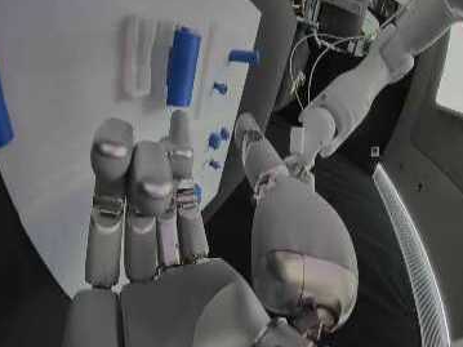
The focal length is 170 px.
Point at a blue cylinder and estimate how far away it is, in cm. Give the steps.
Position in the image: (185, 52)
Edge pixels: (169, 65), (195, 69)
Size in pixels = sqrt((195 - 169)^2 + (69 - 65)^2) = 26 px
True size ≈ 2.5 cm
Distance from the camera = focal length * true size / size in pixels = 170 * 2.5 / 26 = 16.3 cm
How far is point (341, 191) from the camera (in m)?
1.524
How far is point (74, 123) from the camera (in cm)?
11.4
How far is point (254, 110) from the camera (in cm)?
50.6
